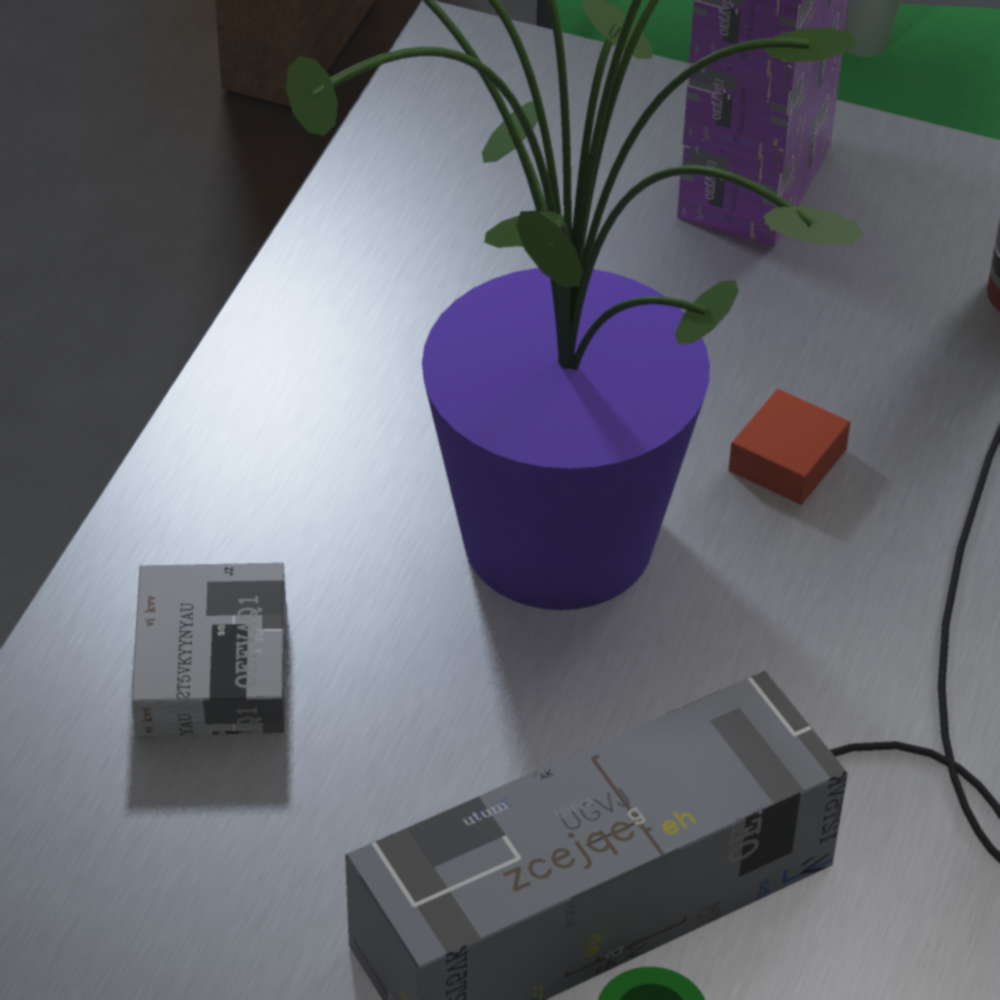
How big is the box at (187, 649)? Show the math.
Physical size ≈ 7.3 cm
Edge pixels: (134, 649), (284, 649)
Size in the image = 284 - 134 = 150 px
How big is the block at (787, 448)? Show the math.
Physical size ≈ 5.3 cm
Edge pixels: (768, 489), (808, 403)
Size in the image = sqrt((808 - 768)^2 + (489 - 403)^2) = 95 px
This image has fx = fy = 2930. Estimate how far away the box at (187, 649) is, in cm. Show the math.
Depth = focal length * physical size / size in the image = 2930 * 7.3 / 150 = 142.6 cm
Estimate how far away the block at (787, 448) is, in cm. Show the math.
Depth = focal length * physical size / size in the image = 2930 * 5.3 / 95 = 163.5 cm
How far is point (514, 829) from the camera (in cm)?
129.5
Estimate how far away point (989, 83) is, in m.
2.816
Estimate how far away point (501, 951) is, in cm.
127.1
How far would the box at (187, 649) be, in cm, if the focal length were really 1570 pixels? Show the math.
Depth = focal length * physical size / size in the image = 1570 * 7.3 / 150 = 76.4 cm
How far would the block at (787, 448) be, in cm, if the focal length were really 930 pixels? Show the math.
Depth = focal length * physical size / size in the image = 930 * 5.3 / 95 = 51.9 cm
